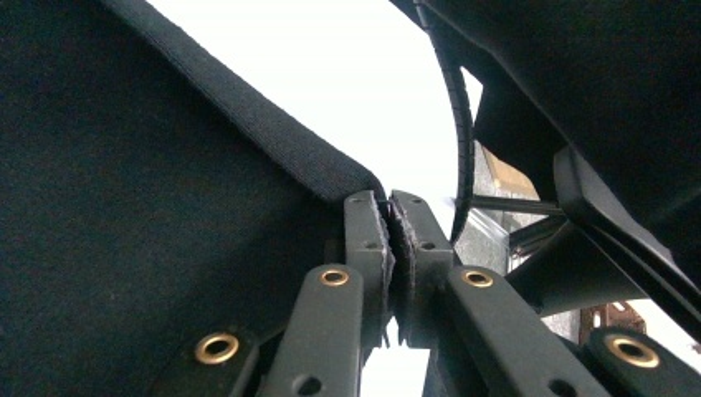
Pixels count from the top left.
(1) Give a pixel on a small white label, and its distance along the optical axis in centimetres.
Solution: I can't answer that: there isn't a small white label in the photo.
(2) Is it the point at 286,358 or the black cloth seen at 247,123 that's closer to the camera? Reply in plain English.
Solution: Should be the point at 286,358.
